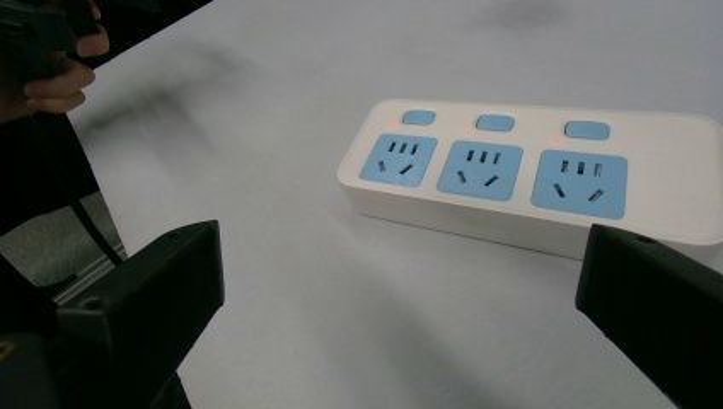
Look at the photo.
The surface at [372, 80] from the surface at [626, 171], distance? Use inches. Return JSON.
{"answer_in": 7.6}
I want to know how far the surface at [626, 171] is from the camera. Use inches. Return JSON.
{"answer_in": 6.1}
Say the depth of the surface at [372, 80]. Use inches. Return JSON.
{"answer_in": 11.6}
Guess how far the surface at [536, 111] is from the lens. Use inches. Return JSON.
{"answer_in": 7.4}
